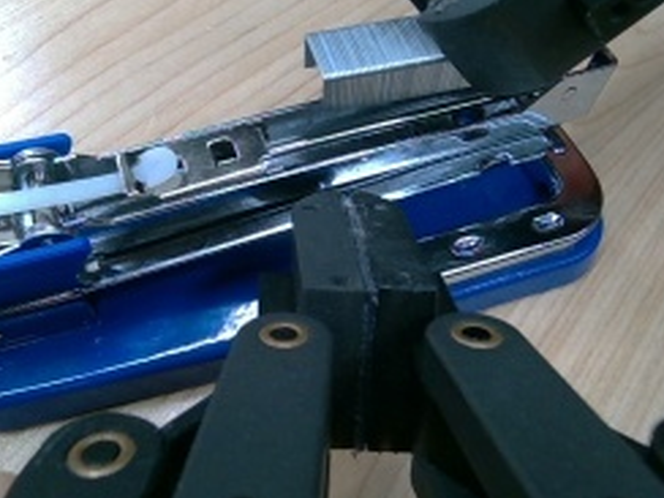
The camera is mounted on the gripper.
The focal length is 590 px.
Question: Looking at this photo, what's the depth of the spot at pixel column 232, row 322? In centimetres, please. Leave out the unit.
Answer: 10.7

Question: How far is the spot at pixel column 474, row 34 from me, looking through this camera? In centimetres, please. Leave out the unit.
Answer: 9.5

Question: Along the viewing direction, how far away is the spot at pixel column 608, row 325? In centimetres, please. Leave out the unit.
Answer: 12.7

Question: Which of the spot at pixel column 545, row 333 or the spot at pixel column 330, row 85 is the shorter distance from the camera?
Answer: spot at pixel column 330, row 85

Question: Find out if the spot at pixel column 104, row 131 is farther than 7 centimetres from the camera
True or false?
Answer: True

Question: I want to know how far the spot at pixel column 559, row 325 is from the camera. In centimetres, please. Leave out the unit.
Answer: 12.6

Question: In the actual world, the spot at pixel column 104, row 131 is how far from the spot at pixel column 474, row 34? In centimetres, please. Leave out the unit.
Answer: 9.3

